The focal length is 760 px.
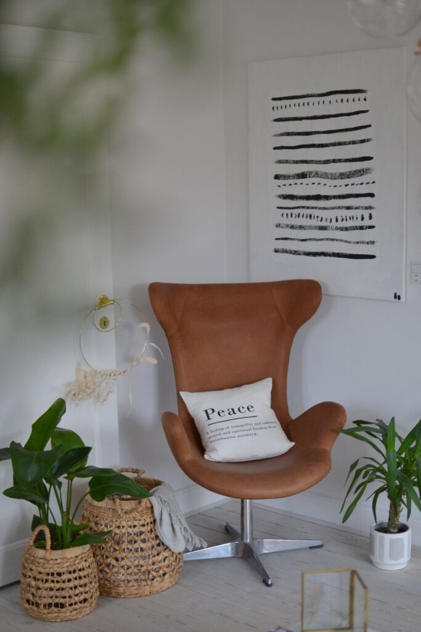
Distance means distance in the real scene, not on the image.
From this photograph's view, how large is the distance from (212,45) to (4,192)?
18.0 inches

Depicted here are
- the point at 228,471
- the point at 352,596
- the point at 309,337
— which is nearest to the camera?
the point at 352,596

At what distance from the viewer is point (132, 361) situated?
324cm

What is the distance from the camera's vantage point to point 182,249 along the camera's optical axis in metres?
3.07

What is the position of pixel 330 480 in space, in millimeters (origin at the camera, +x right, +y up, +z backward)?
(529, -727, -3359)

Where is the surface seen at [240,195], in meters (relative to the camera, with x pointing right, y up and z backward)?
(0.14, 0.56, -3.53)

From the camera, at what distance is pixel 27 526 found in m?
2.88

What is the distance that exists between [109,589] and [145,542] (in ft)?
0.72

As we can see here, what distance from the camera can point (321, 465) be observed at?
2775 mm

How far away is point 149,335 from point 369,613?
1.42 meters

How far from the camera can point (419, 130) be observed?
9.49 feet

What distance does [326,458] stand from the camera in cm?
283

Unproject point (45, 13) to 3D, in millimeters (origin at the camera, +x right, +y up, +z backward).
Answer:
(-64, 118, -296)

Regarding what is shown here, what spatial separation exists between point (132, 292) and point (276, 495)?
3.52 ft

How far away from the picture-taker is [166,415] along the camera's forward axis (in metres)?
2.93

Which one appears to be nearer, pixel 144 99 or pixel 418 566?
pixel 144 99

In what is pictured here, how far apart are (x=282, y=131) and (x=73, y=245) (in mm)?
3063

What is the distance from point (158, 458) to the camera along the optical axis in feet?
11.1

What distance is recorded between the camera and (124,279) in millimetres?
3191

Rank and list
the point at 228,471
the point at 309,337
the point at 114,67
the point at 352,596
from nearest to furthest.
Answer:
the point at 114,67
the point at 352,596
the point at 228,471
the point at 309,337

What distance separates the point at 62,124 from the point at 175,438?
103 inches

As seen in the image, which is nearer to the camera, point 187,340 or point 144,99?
point 144,99
